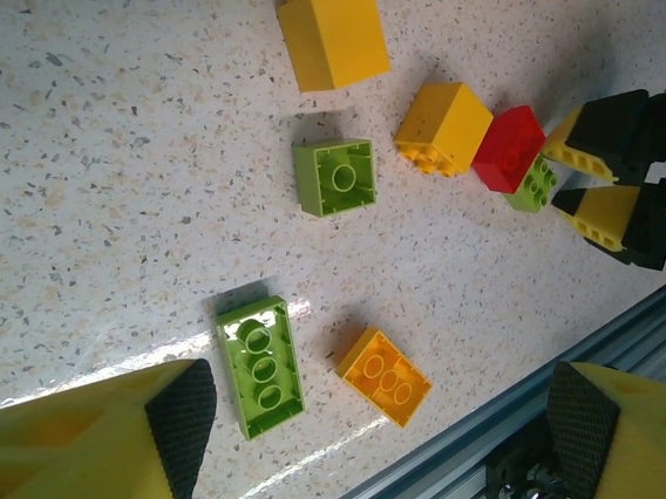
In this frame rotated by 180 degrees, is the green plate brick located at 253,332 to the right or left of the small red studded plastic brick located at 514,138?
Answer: right
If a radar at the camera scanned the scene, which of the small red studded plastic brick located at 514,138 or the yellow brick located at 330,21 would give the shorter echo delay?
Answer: the yellow brick
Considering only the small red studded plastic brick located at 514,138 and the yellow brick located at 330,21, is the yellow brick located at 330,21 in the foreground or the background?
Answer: the foreground
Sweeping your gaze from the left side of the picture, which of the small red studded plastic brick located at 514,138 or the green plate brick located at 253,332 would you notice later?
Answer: the small red studded plastic brick
